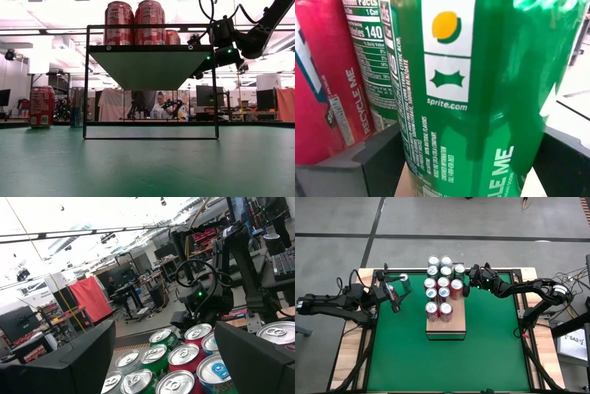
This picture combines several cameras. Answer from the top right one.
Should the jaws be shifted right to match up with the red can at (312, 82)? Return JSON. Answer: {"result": false}
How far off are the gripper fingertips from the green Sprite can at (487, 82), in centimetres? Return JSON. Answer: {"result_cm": 6.3}
